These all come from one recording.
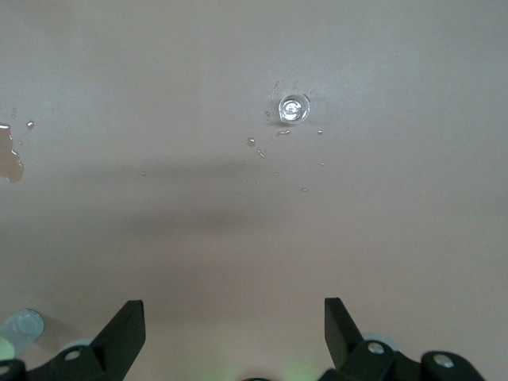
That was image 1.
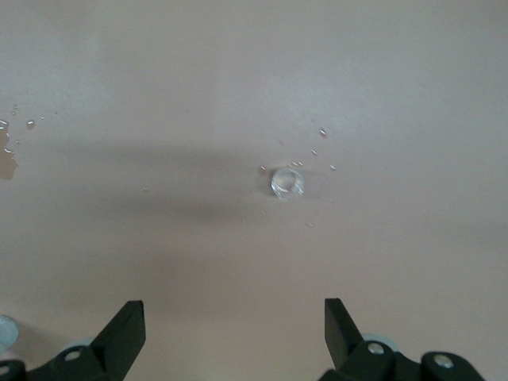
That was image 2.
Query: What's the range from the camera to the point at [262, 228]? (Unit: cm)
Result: 57.7 centimeters.
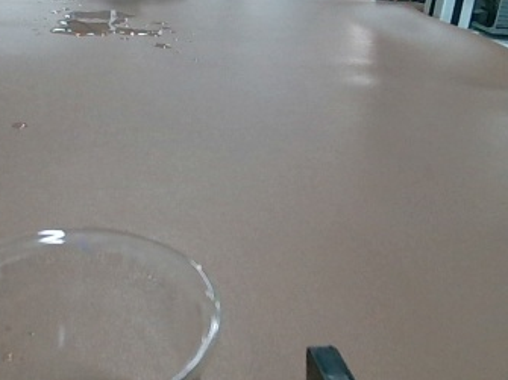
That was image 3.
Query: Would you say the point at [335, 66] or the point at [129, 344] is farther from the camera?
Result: The point at [335, 66].
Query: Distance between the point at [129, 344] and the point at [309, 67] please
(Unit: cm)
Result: 37.0 centimeters.
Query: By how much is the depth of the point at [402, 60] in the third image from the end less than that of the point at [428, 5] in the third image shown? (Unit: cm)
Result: 17.6 centimeters.
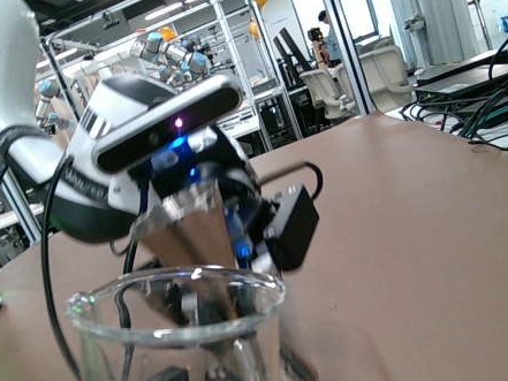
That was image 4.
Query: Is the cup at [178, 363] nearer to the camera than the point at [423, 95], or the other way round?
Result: The cup at [178, 363].
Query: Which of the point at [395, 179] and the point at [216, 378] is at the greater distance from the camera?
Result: The point at [395, 179].
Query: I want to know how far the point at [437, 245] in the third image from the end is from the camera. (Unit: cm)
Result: 57.4 centimeters.
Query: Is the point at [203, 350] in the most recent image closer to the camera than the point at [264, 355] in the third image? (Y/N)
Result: Y.
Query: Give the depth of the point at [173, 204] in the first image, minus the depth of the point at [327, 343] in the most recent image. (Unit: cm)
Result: 21.2 centimeters.
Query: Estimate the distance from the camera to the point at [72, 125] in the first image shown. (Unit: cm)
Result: 58.0 centimeters.
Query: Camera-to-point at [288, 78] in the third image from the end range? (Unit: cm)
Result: 52.0 centimeters.
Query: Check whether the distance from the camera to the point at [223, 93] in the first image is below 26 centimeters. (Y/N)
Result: N.
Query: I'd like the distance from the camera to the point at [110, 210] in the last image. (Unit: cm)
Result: 32.3 centimeters.
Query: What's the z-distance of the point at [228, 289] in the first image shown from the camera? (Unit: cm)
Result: 64.5 centimeters.
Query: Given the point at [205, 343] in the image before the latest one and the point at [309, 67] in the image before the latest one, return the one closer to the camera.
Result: The point at [205, 343] in the image before the latest one.
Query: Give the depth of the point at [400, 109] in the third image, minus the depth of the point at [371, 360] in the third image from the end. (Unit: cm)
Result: 32.1 centimeters.
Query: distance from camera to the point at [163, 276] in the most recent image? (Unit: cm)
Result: 15.9 centimeters.
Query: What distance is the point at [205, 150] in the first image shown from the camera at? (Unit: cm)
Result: 58.2 centimeters.
